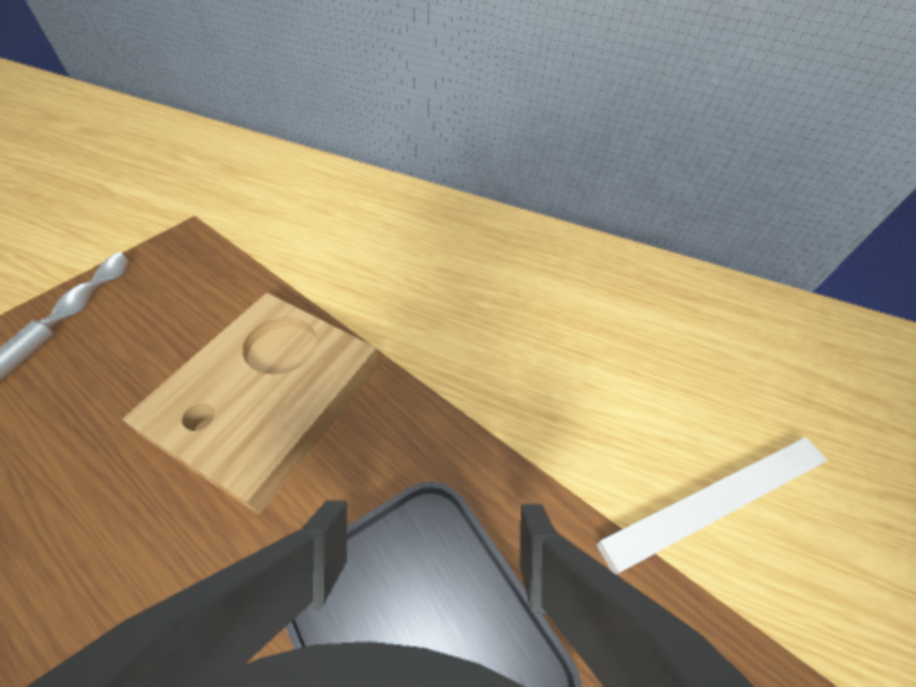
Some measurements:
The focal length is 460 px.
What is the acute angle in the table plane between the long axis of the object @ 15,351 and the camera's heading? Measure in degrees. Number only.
14

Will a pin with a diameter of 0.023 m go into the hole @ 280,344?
yep

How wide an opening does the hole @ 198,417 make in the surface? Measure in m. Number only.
0.014

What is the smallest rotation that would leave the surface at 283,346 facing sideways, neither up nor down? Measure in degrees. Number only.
90

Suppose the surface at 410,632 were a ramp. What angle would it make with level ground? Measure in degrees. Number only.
0

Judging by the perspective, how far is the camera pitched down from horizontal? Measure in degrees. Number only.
53

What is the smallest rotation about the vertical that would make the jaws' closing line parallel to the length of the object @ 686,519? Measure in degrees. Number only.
25

